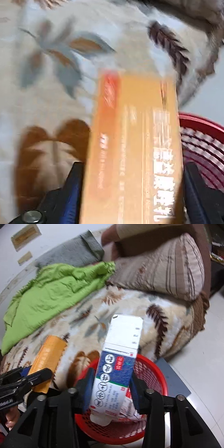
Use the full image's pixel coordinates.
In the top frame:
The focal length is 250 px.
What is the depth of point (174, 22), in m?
0.460
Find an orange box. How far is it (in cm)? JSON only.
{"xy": [133, 158], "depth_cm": 10.7}
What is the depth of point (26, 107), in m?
0.253
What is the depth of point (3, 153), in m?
0.212
